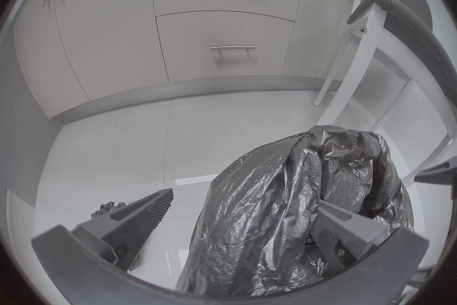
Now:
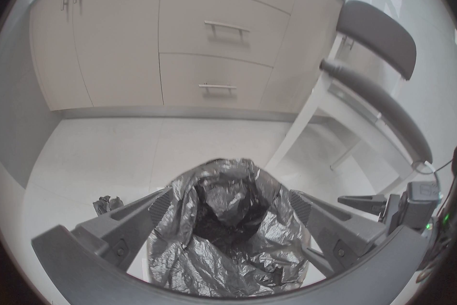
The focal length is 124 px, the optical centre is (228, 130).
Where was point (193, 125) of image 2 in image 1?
[207, 102]
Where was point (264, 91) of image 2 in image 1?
[287, 51]
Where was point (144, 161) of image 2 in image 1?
[154, 151]
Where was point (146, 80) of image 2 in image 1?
[144, 53]
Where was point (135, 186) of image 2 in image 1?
[147, 184]
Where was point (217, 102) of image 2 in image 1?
[234, 70]
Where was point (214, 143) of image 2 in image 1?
[237, 119]
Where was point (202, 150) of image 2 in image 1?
[223, 129]
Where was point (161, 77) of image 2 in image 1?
[162, 46]
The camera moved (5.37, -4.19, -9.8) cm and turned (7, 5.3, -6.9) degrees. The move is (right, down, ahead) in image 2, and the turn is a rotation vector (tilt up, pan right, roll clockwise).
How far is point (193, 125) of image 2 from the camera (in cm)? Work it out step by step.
Same point in image 1: (207, 102)
Lens distortion: small
Corrected for the turn = (207, 102) rotated by (-7, -5.3, 6.9) degrees = (198, 114)
Parallax in y = 114 - 125 = -11 px
Pixels from centre = 114 - 130 = -16 px
Depth = (focal length * move down - pixels from centre * move ahead) / parallax = (124 * (-4.19) - (-16) * (-9.8)) / (-11) = (-519.56 - 156.8) / (-11) = -676.36 / (-11) = 61.5 cm
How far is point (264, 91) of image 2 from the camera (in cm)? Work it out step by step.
Same point in image 1: (287, 51)
Lens distortion: too large to triangulate
Estimated depth ≈ 55.9 cm
